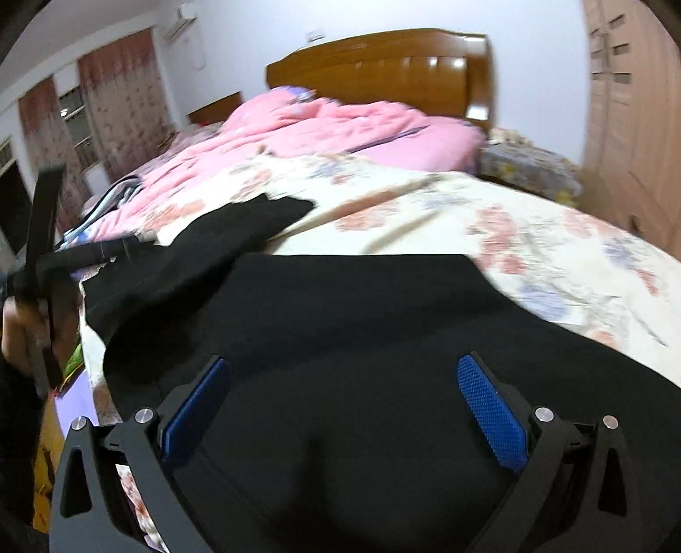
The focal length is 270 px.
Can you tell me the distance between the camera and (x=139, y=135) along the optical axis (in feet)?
8.798

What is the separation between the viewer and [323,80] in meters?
1.589

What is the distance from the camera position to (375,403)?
0.519 feet

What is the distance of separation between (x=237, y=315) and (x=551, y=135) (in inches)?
70.60

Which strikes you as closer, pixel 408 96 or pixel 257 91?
pixel 408 96

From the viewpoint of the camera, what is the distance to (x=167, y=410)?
0.065 meters

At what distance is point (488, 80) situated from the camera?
1051mm

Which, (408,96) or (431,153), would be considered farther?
(408,96)

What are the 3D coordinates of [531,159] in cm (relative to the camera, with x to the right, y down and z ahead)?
(94.9, -59.2, 101.4)

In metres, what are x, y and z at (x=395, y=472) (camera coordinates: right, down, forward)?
(0.031, 0.110, 0.122)

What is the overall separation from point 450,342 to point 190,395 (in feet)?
0.533

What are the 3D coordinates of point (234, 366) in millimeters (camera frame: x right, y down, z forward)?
(-85, 72, 197)

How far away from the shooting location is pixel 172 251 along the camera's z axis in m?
0.318

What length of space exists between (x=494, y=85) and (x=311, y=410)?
1.786 meters

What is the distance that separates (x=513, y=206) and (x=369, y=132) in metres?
0.857

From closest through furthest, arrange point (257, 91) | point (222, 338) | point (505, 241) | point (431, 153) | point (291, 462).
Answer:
1. point (291, 462)
2. point (222, 338)
3. point (505, 241)
4. point (431, 153)
5. point (257, 91)

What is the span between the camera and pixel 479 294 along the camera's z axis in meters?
0.194

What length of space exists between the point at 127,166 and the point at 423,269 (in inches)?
166.31

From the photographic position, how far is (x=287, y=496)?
0.381ft

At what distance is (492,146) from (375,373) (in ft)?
4.813

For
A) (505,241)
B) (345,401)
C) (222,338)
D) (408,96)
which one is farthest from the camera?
(408,96)

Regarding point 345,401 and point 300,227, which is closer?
point 345,401

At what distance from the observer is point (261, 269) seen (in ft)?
0.902
